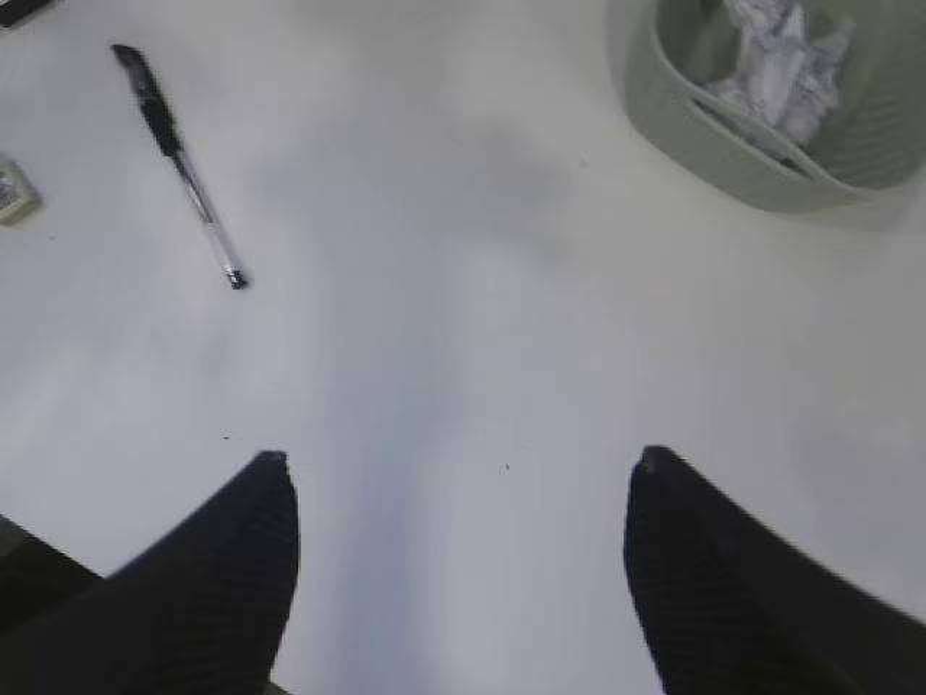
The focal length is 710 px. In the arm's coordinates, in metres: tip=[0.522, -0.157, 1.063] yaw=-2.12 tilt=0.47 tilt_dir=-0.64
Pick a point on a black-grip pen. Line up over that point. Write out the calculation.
Black-grip pen: at (152, 102)
Going straight down, the gripper lands at: (425, 385)
Gap right in the image: about -0.150 m
Gap up in the image: about 0.158 m
Image right, in the arm's axes = (cos(yaw), sin(yaw)) = (cos(-2.12), sin(-2.12)) = (-0.522, -0.853)
Image up, in the arm's axes = (-sin(yaw), cos(yaw)) = (0.853, -0.522)
Move = gap right * image right + gap up * image up = -0.150 * (-0.522, -0.853) + 0.158 * (0.853, -0.522) = (0.213, 0.045) m
Goal = tip + move = (0.522, -0.157) + (0.213, 0.045) = (0.735, -0.112) m
Distance to move = sqrt(0.213^2 + 0.045^2) = 0.218 m
Already lined up (within 0.02 m)? 0.218 >= 0.02, so no
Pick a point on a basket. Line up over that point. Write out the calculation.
Basket: at (865, 151)
Going straight down, the gripper lands at: (425, 385)
Gap right in the image: about 0.234 m
Gap up in the image: about 0.125 m
Image right, in the arm's axes = (cos(yaw), sin(yaw)) = (cos(-2.12), sin(-2.12)) = (-0.522, -0.853)
Image up, in the arm's axes = (-sin(yaw), cos(yaw)) = (0.853, -0.522)
Move = gap right * image right + gap up * image up = 0.234 * (-0.522, -0.853) + 0.125 * (0.853, -0.522) = (-0.016, -0.265) m
Goal = tip + move = (0.522, -0.157) + (-0.016, -0.265) = (0.506, -0.422) m
Distance to move = sqrt((-0.016)^2 + (-0.265)^2) = 0.265 m
Already lined up (within 0.02 m)? 0.265 >= 0.02, so no
